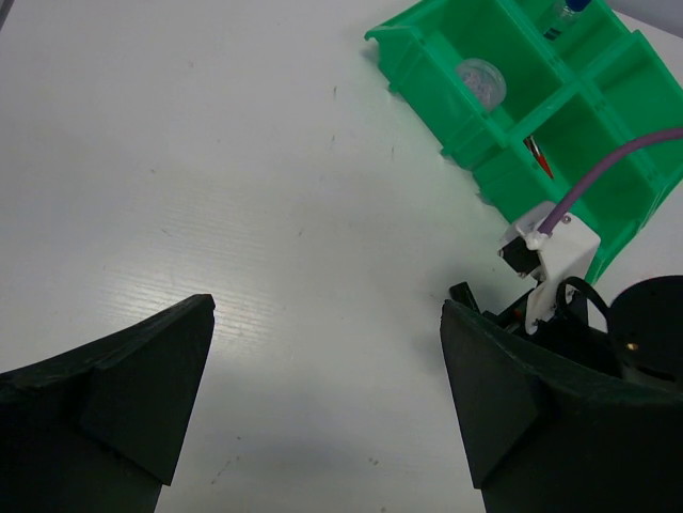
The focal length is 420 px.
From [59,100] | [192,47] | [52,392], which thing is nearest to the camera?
[52,392]

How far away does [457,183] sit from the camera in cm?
44.8

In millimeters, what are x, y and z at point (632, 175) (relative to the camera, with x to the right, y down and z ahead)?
(295, -86, 421)

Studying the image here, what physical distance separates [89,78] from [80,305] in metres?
0.202

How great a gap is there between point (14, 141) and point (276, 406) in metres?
0.310

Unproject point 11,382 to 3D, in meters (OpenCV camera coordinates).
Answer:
(-0.056, 0.021, 0.071)

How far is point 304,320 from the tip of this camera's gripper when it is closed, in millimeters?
230

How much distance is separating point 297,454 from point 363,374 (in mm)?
87

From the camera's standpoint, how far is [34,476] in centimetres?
6.7

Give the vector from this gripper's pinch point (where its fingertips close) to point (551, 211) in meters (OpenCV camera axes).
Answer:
(0.141, -0.048, 0.118)

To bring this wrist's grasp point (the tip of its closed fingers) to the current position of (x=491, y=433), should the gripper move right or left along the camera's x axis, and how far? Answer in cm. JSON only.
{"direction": "right", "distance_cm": 4.1}

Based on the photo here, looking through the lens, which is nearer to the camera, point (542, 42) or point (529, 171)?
point (529, 171)

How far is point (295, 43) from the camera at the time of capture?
0.433 metres

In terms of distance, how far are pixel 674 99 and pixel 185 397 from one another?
1.890 feet

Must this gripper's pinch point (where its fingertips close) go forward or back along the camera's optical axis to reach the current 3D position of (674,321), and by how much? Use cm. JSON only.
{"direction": "forward", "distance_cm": 4.7}

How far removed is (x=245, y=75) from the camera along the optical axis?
1.346ft

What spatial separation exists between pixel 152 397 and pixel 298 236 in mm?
292

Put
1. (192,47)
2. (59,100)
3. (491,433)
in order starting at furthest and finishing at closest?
(192,47) > (59,100) > (491,433)

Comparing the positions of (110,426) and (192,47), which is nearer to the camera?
(110,426)

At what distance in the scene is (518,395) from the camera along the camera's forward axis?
0.083 m

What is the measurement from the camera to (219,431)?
33.8 cm

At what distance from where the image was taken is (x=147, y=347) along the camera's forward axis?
10.0 cm

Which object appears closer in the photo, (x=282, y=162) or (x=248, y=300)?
(x=248, y=300)

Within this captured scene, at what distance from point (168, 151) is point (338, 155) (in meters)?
0.159

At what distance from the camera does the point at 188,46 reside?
0.401 metres

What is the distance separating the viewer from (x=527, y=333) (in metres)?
0.287

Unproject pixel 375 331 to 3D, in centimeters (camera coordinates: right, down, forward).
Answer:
(3.1, 6.6, 39.0)
